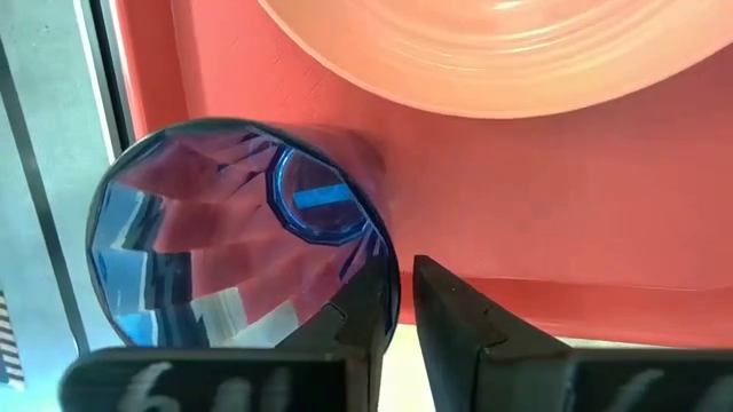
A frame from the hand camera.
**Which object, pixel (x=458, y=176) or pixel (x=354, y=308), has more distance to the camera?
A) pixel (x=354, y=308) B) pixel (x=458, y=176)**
B

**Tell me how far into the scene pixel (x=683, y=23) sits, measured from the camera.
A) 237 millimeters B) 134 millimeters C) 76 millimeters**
B

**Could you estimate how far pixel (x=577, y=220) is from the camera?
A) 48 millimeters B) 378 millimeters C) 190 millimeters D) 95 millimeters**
C

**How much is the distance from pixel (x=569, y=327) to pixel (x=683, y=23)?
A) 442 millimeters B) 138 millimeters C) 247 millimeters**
B

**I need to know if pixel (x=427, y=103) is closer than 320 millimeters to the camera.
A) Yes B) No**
A

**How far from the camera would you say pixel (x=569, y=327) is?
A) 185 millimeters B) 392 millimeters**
A

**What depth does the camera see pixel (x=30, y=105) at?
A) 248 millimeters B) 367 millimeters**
A

